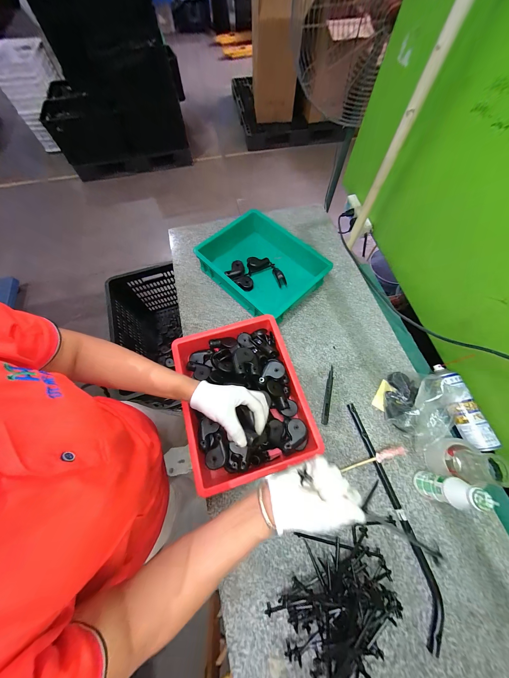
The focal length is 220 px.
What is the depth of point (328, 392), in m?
0.572
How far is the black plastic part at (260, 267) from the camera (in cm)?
73.5
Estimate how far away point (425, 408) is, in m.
0.473
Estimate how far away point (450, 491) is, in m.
0.414
